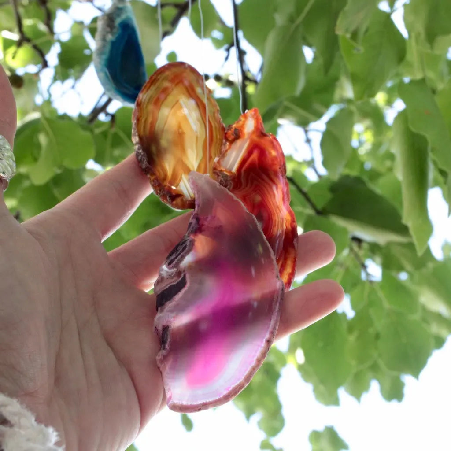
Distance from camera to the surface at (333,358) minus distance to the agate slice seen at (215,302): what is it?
2.8 in
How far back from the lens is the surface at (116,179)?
12.3 in
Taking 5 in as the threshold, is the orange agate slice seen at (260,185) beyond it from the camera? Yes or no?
yes
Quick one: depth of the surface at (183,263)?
10.4 in
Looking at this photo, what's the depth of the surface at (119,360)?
10.6 in
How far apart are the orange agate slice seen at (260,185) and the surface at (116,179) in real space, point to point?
2.5 in
